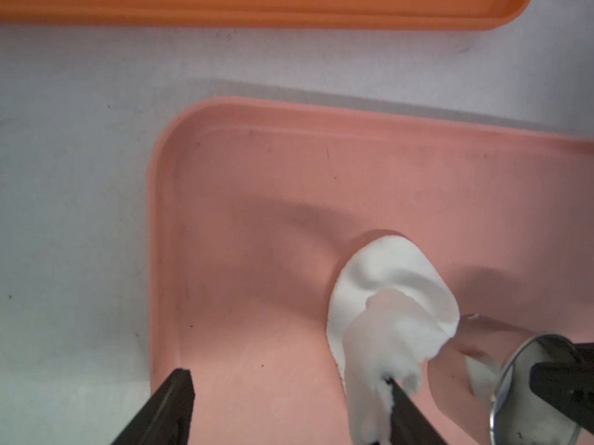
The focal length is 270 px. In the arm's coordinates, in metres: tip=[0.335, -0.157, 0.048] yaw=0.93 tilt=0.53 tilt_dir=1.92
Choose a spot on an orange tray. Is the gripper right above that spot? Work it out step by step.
Orange tray: pixel (268, 8)
Going straight down, the gripper lands at: (239, 338)
Offset right in the image ≈ 0.013 m
Offset up in the image ≈ 0.142 m
Image right, in the arm's axes = (cos(yaw), sin(yaw)) = (cos(0.93), sin(0.93)) = (0.598, 0.802)
Image up, in the arm's axes = (-sin(yaw), cos(yaw)) = (-0.802, 0.598)
Move = offset right × image right + offset up × image up = 0.013 × (0.598, 0.802) + 0.142 × (-0.802, 0.598) = (-0.106, 0.095) m
Goal = tip + move = (0.335, -0.157) + (-0.106, 0.095) = (0.229, -0.062) m
Length of the move = √((-0.106)² + 0.095²) = 0.142 m
Lined up (within 0.02 m)? 0.142 ≥ 0.02, so no
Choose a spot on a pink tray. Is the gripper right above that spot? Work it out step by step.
Pink tray: pixel (278, 184)
Going straight down, the gripper lands at: (239, 338)
Offset right in the image ≈ 0.019 m
Offset up in the image ≈ 0.068 m
Image right, in the arm's axes = (cos(yaw), sin(yaw)) = (cos(0.93), sin(0.93)) = (0.598, 0.802)
Image up, in the arm's axes = (-sin(yaw), cos(yaw)) = (-0.802, 0.598)
Move = offset right × image right + offset up × image up = 0.019 × (0.598, 0.802) + 0.068 × (-0.802, 0.598) = (-0.043, 0.056) m
Goal = tip + move = (0.335, -0.157) + (-0.043, 0.056) = (0.292, -0.101) m
Length of the move = √((-0.043)² + 0.056²) = 0.071 m
Lined up (within 0.02 m)? 0.071 ≥ 0.02, so no
